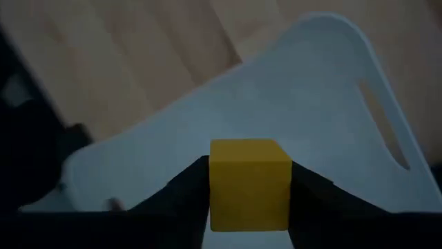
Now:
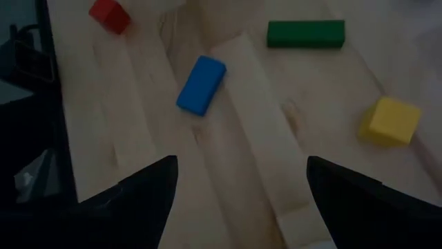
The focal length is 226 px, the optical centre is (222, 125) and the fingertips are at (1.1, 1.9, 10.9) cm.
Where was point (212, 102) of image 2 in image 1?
out of view
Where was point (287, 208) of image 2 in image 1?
[244, 36]
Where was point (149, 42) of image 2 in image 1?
out of view
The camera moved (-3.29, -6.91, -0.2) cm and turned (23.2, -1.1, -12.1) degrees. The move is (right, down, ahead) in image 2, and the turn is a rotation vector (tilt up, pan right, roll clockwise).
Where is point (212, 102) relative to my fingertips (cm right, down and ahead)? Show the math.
In image 1: out of view, so can't triangulate
Depth by eye ~ 24.4 cm
Right of the camera = (x - centre x) * depth / focal length = (212 - 222) * 24.4 / 226 = -1.1 cm
Down from the camera = (y - centre y) * depth / focal length = (102 - 125) * 24.4 / 226 = -2.5 cm
Offset = (right, down, depth) - fingertips = (-1.1, -2.5, 24.4) - (1.1, 1.9, 10.9) = (-2.2, -4.4, 13.5) cm
If I closed now, would that point be between the fingertips? no
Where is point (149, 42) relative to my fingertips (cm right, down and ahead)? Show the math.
In image 1: out of view, so can't triangulate
Depth by eye ~ 28.1 cm
Right of the camera = (x - centre x) * depth / focal length = (149 - 222) * 28.1 / 226 = -9.1 cm
Down from the camera = (y - centre y) * depth / focal length = (42 - 125) * 28.1 / 226 = -10.3 cm
Offset = (right, down, depth) - fingertips = (-9.1, -10.3, 28.1) - (1.1, 1.9, 10.9) = (-10.2, -12.2, 17.2) cm
If I closed now, would that point be between the fingertips? no
